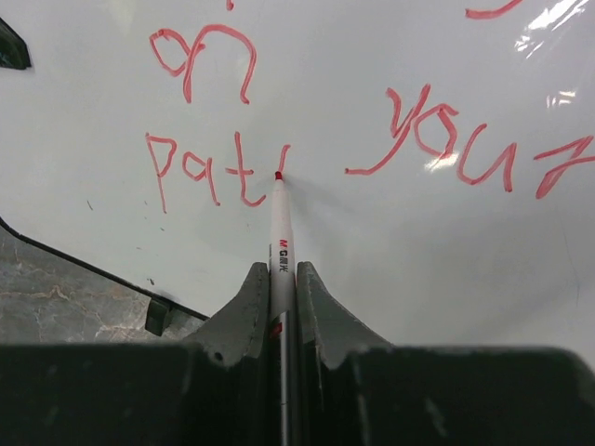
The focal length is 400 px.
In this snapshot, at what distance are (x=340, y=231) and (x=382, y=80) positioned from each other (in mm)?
74

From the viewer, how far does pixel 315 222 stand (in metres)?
0.196

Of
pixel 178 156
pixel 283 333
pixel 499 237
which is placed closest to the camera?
pixel 283 333

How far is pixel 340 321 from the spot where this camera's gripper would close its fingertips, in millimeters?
60

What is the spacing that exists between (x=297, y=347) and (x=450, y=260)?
0.353 feet

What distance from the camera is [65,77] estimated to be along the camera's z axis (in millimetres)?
196

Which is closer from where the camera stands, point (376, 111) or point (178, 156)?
point (376, 111)

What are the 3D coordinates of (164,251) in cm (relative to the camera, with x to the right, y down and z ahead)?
(-8.2, 1.7, 24.6)

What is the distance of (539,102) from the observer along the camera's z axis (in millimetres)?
137

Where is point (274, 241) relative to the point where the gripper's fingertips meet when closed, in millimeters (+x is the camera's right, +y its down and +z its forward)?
(-5, -11, 5)

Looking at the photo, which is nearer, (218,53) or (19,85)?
(218,53)

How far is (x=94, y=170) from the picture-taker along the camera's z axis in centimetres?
22.6

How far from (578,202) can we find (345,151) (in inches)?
3.55

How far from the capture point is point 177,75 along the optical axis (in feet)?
0.578

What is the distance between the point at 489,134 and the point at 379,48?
0.051m

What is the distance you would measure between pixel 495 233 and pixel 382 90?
7.6 cm

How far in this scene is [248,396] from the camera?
0.066m

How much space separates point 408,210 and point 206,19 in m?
0.114

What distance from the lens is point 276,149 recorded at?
0.181 m

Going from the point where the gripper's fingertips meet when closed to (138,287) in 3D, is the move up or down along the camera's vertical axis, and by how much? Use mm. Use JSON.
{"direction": "down", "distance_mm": 27}

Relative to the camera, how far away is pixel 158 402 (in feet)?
0.108

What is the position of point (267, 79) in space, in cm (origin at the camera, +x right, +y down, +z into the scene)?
(-1.2, -5.9, 16.3)

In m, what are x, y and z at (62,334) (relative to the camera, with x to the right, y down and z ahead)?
(-0.174, 0.083, 0.292)

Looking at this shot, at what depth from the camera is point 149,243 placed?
246 mm

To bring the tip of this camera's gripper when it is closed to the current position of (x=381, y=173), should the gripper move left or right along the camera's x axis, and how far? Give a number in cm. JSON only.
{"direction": "right", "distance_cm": 3.9}

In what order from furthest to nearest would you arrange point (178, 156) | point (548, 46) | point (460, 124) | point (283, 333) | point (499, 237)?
1. point (178, 156)
2. point (499, 237)
3. point (460, 124)
4. point (548, 46)
5. point (283, 333)

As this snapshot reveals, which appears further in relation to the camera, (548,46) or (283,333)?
(548,46)
